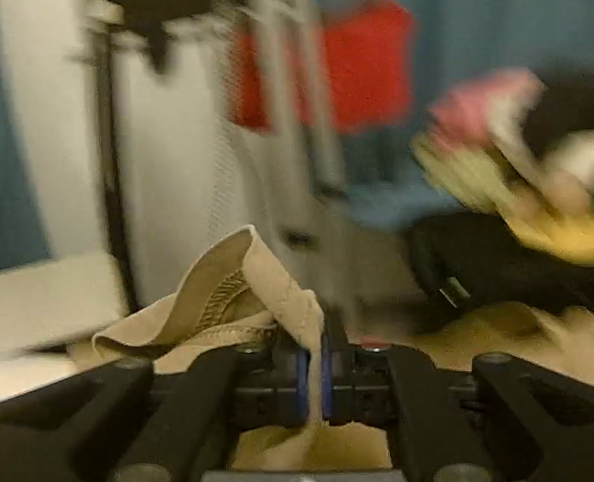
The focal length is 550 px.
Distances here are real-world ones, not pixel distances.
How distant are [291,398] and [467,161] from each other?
2.714ft

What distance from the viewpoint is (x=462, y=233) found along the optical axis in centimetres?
81.7

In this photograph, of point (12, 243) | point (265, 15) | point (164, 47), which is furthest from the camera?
point (12, 243)

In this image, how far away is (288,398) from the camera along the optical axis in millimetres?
96

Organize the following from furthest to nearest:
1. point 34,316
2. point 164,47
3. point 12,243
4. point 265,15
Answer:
1. point 12,243
2. point 164,47
3. point 34,316
4. point 265,15

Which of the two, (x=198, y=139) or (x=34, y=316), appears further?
(x=198, y=139)

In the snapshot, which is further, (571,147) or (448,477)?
(571,147)

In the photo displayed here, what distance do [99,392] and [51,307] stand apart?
1.057 meters

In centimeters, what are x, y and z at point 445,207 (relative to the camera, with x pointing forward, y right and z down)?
(89.5, 24.9, -5.4)

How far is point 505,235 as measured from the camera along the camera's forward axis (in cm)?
77.9

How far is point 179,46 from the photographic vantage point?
128.7 cm

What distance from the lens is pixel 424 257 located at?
837mm

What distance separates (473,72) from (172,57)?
74.6cm

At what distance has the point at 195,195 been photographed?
142.7cm

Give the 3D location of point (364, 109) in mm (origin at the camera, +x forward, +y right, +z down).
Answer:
(809, 103, -199)

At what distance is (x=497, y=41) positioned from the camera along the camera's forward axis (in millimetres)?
935

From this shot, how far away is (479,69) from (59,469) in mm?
1036

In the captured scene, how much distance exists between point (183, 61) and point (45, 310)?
0.694 metres

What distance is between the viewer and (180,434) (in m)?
0.071

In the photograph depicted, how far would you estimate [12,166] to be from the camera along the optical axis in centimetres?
154.6

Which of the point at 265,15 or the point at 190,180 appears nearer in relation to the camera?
the point at 265,15

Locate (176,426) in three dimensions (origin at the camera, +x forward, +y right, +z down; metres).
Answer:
(0.073, -0.017, 0.027)

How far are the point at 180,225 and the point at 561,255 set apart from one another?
3.359 ft
